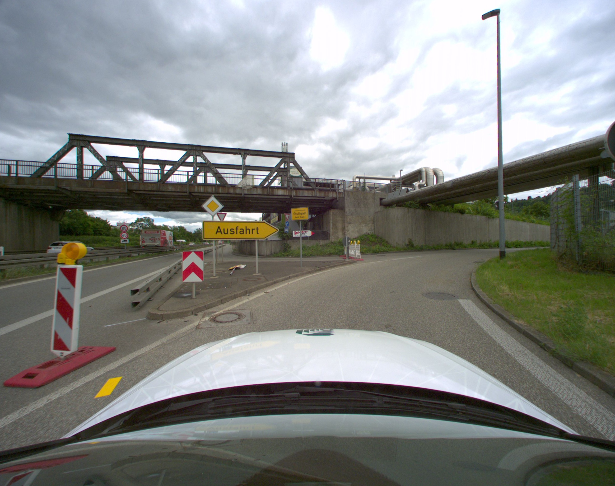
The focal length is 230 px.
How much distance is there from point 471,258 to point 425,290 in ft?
27.1

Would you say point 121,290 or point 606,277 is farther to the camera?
point 121,290

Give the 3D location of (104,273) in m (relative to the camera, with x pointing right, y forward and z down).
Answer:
(-10.44, 11.57, 1.58)

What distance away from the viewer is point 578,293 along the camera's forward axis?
4.88 m

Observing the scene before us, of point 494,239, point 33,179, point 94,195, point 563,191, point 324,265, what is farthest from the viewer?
point 494,239

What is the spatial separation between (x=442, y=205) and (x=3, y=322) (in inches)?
1217

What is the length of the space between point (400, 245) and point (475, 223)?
35.9 ft

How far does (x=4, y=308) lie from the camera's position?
5.57m

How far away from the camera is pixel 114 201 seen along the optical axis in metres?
22.4

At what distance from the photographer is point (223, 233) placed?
9.29m

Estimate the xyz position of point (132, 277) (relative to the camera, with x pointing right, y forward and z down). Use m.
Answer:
(-8.10, 10.37, 1.60)

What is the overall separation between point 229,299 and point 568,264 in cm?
1018

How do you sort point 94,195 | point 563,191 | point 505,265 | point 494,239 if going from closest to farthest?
point 563,191, point 505,265, point 94,195, point 494,239

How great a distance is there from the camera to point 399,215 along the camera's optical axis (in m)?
23.0

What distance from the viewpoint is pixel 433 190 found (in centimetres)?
1987

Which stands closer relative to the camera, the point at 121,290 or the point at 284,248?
the point at 121,290

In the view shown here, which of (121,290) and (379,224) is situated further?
(379,224)

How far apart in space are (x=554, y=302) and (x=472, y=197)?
2128 centimetres

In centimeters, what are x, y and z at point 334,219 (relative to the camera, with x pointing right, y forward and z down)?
(250, 2528, -243)

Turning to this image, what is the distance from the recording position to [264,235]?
31.9 feet

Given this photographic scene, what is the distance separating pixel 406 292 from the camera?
671 cm

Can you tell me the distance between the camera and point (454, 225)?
25130mm

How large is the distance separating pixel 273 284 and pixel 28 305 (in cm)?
623
